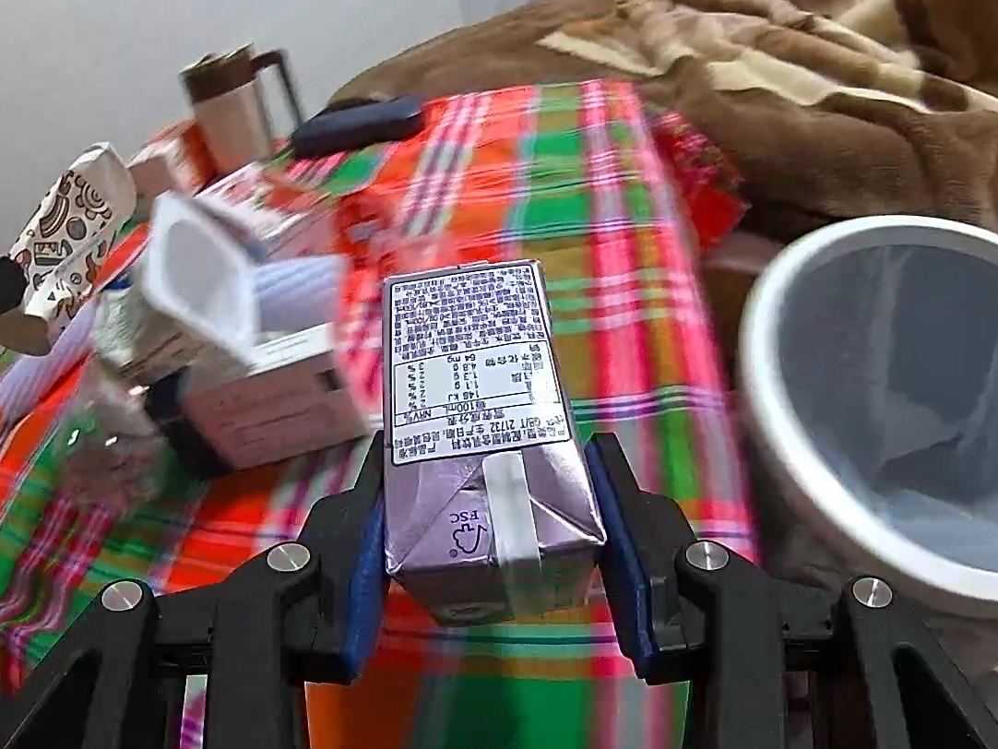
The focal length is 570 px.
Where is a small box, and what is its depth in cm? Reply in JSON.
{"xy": [493, 532], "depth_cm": 9.0}
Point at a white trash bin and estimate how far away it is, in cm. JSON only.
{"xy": [955, 420], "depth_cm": 29.1}
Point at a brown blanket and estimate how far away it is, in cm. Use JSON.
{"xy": [888, 78], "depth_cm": 58.5}
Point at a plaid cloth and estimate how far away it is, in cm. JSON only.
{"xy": [514, 748], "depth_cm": 13.4}
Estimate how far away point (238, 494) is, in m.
0.237
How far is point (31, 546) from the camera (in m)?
0.221
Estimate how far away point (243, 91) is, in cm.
53.6
